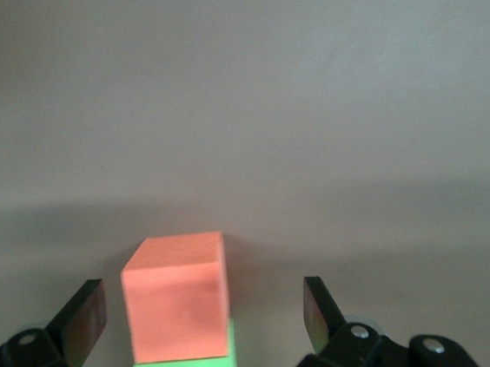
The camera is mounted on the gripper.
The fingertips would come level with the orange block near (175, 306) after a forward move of 0.030 m.
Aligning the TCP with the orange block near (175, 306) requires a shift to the left.
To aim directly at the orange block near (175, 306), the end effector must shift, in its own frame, down.
